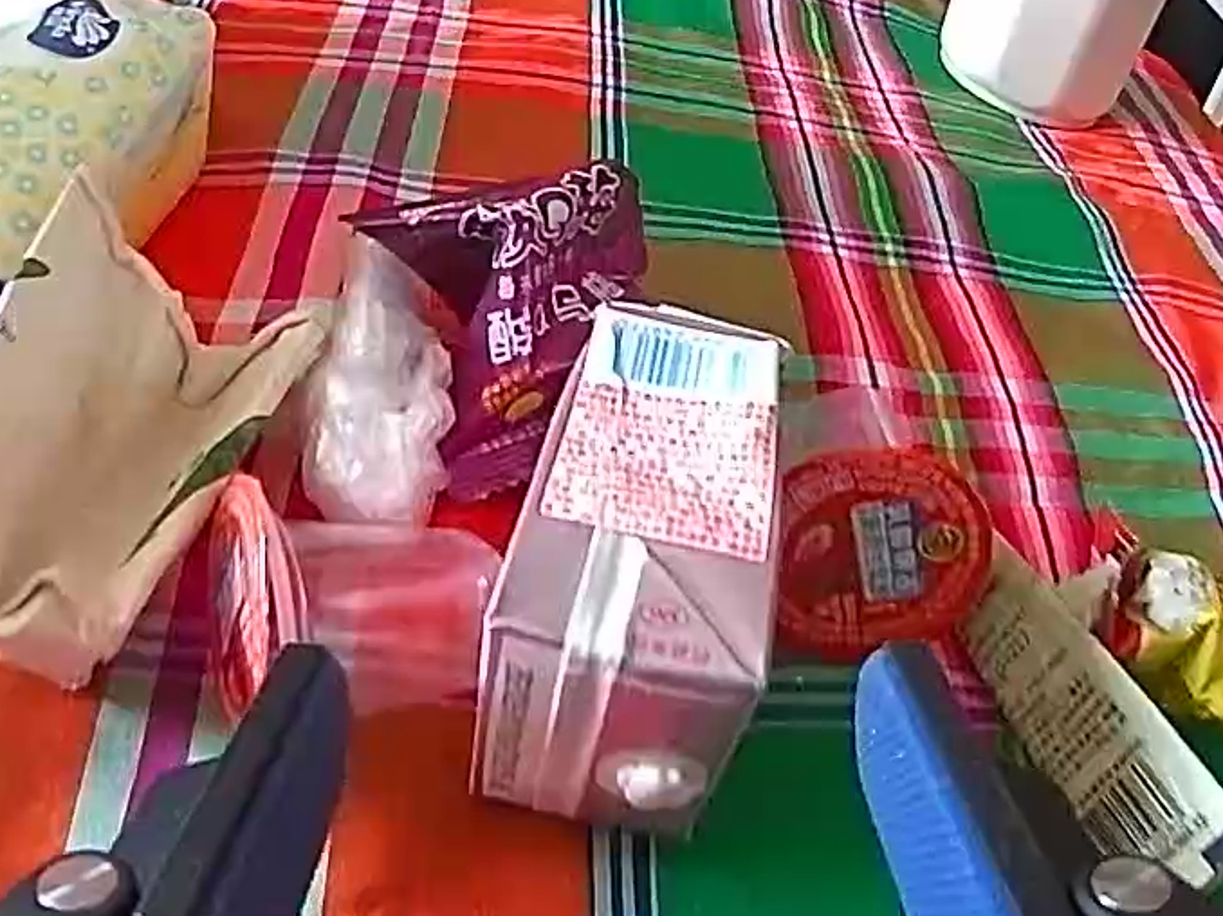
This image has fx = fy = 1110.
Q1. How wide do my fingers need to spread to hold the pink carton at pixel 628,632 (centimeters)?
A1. approx. 4 centimeters

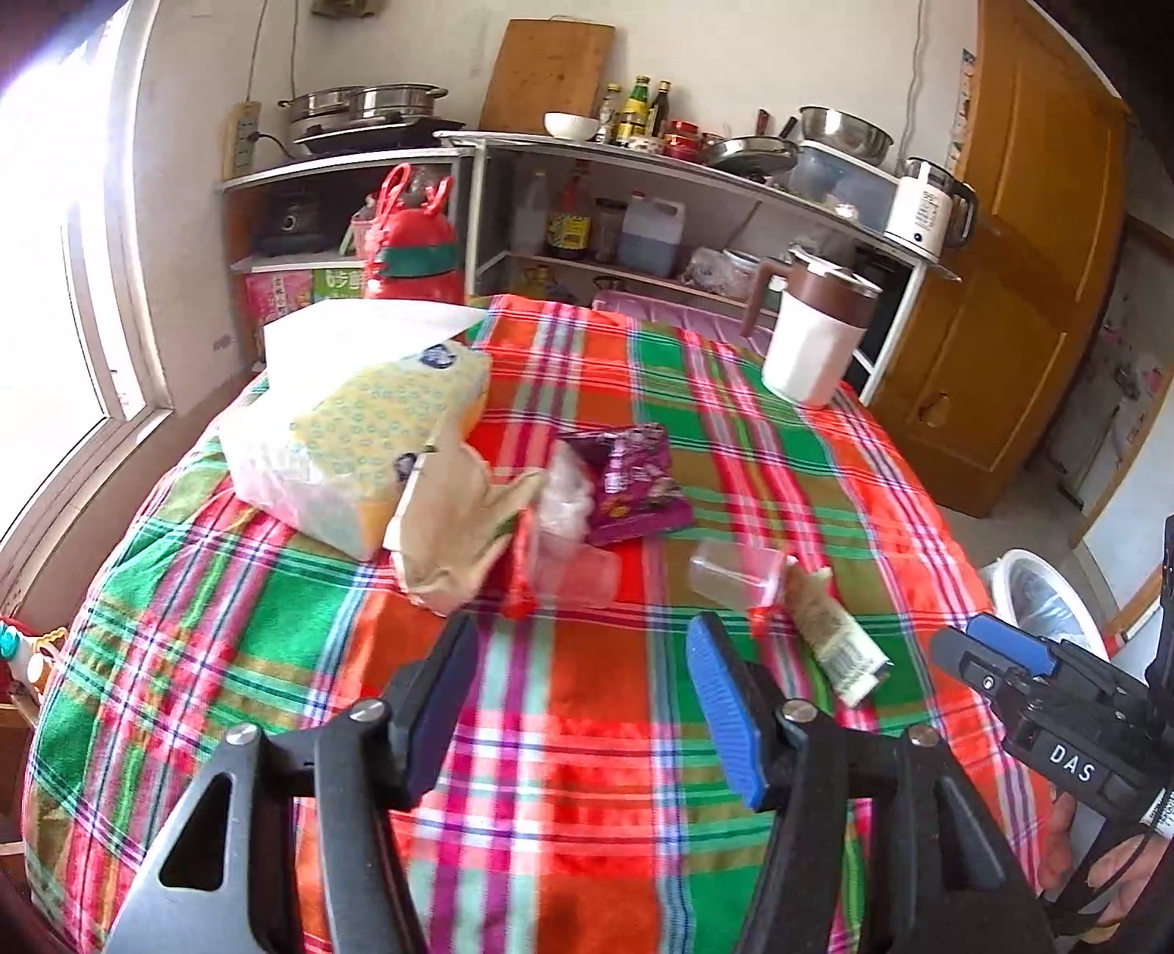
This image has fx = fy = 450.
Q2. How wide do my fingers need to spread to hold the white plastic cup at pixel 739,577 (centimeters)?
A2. approx. 3 centimeters

